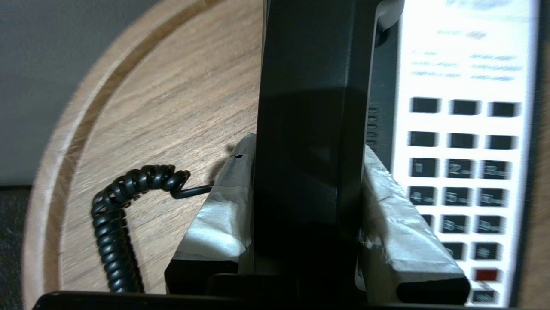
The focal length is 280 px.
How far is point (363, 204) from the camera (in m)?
0.10
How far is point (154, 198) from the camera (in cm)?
17.7
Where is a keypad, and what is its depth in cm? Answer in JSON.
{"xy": [464, 172], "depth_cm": 15.1}
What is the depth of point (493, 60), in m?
0.15
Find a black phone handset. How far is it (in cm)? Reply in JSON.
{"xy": [313, 108], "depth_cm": 10.1}
